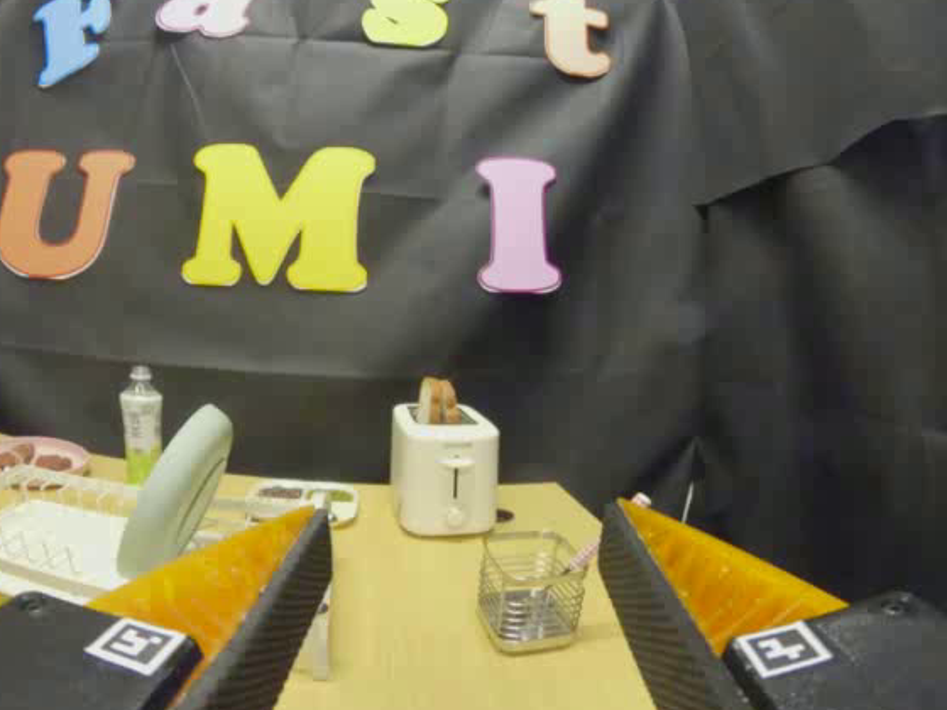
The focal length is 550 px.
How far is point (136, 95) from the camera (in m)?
0.886
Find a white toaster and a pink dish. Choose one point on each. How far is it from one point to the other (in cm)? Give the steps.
White toaster: pixel (443, 467), depth ~ 63.2 cm
Pink dish: pixel (31, 452), depth ~ 64.2 cm
Gap in the image plane ~ 71.0 cm
Depth gap = 64.2 - 63.2 = 1.0 cm
Total distance = sqrt(gap in the image plane**2 + depth gap**2) = sqrt(71.0**2 + 1.0**2) = 71.0 cm
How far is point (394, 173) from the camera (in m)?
1.023
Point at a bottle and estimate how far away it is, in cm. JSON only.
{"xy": [141, 426], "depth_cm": 63.5}
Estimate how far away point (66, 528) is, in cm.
43.2
